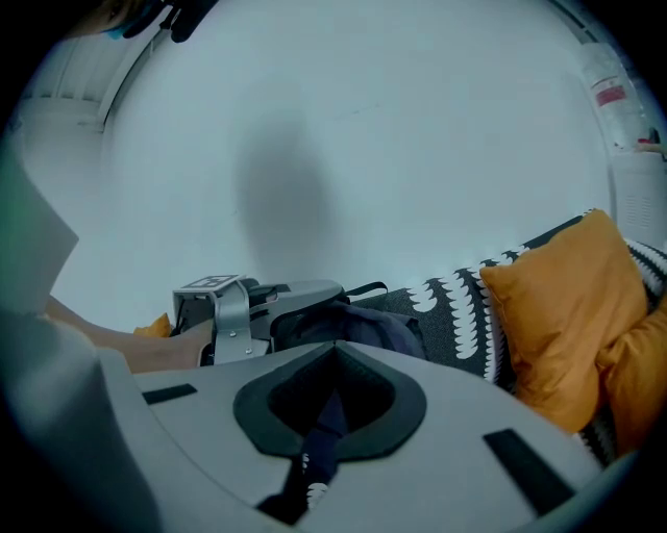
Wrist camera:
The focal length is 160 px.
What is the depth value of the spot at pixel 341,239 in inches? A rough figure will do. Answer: Estimated at 12 in.
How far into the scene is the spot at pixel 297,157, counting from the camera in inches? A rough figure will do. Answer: About 11 in.
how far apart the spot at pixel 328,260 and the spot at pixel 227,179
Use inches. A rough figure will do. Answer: roughly 12 in
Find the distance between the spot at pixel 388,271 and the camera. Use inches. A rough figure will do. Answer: Close to 12 in.
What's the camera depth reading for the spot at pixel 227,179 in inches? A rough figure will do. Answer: It's 12 in away.
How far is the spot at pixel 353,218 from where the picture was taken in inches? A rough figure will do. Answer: Maybe 12 in.
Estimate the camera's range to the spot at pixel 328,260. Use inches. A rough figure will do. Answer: The camera is 13 in from the spot at pixel 328,260.
